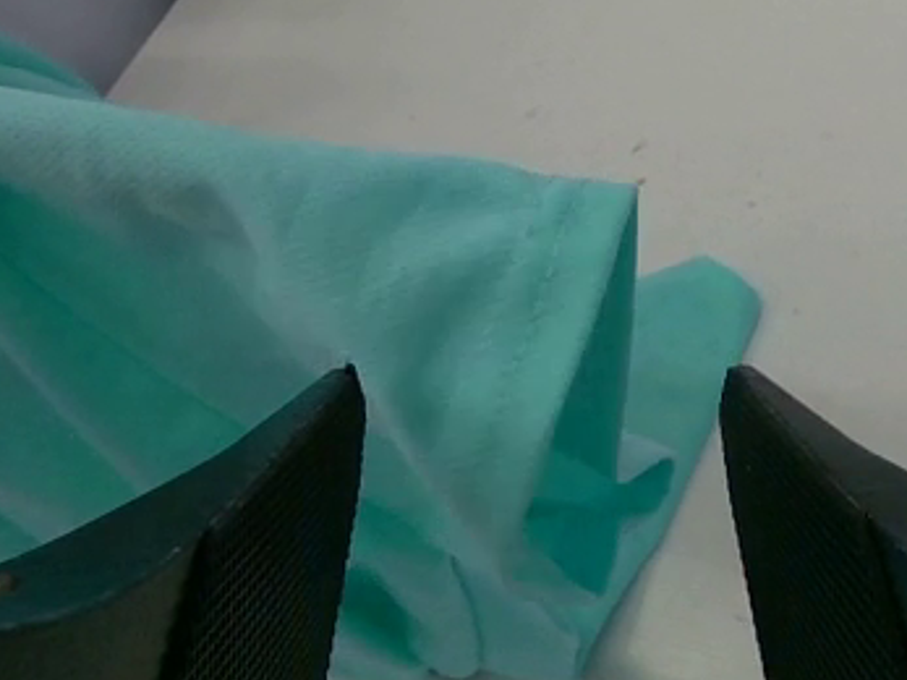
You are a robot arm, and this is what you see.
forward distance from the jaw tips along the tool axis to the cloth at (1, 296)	0.03 metres
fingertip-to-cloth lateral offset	Left 0.10 metres
